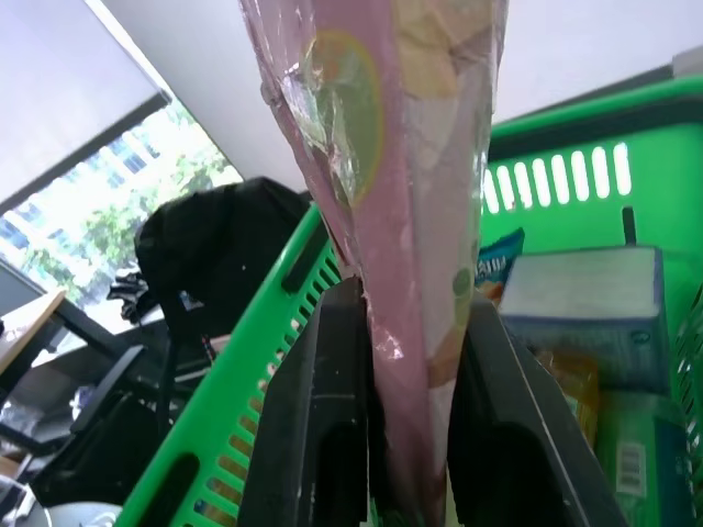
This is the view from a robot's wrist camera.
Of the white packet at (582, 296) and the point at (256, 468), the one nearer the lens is the point at (256, 468).
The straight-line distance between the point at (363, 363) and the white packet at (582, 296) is 0.233 metres.
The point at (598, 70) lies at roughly 0.550 metres from the camera.
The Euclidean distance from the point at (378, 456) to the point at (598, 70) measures 0.639 metres.
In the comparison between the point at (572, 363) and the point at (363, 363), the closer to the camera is the point at (363, 363).
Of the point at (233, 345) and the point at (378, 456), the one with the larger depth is the point at (233, 345).
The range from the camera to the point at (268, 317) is 0.294 metres.
